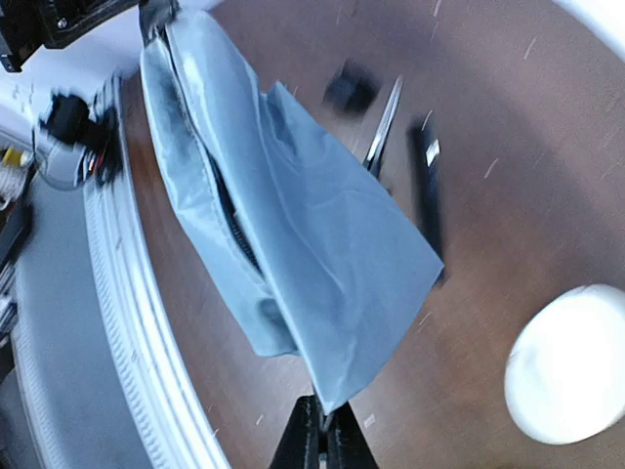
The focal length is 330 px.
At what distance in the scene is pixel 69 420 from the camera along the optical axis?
0.421 meters

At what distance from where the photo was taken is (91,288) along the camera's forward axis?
1.494 feet

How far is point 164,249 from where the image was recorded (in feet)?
1.362

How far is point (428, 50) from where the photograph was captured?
349 mm

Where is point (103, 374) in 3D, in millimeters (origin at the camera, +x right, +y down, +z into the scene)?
(-332, 221, 407)

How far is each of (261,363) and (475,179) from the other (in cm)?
28.9

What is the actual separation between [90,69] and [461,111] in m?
0.762

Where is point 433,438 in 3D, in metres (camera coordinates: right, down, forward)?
(0.107, 0.191, 0.254)

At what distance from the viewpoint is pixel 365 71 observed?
37.1 cm

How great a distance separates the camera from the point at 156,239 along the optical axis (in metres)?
0.425

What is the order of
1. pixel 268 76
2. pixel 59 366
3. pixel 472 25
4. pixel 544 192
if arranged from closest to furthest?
pixel 544 192 → pixel 472 25 → pixel 268 76 → pixel 59 366

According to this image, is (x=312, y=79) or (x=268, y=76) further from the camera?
(x=268, y=76)

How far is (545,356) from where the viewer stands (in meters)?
0.187

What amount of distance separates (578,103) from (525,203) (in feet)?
0.488

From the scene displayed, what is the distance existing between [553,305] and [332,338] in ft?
0.693

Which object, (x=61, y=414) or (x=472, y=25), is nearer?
(x=472, y=25)

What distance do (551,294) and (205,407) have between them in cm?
38.9

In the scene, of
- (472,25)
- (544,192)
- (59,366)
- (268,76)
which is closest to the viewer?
(544,192)

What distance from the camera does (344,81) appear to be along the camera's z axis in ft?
1.181

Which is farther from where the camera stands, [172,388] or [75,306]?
[75,306]

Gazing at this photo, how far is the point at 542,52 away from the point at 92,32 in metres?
0.796

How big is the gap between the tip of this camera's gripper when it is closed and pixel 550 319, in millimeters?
195

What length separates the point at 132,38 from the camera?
1.801ft

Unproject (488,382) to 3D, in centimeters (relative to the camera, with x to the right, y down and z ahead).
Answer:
(15.4, 13.5, 25.1)

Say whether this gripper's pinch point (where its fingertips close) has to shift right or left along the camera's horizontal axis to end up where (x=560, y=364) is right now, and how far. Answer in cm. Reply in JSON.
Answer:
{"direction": "right", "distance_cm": 17.4}

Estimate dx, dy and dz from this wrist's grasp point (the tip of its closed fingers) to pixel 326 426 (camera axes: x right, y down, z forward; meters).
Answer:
(0.001, -0.006, -0.019)

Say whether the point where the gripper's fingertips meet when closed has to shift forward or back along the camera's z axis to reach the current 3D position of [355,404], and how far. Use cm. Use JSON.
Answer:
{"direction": "forward", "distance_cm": 19.5}
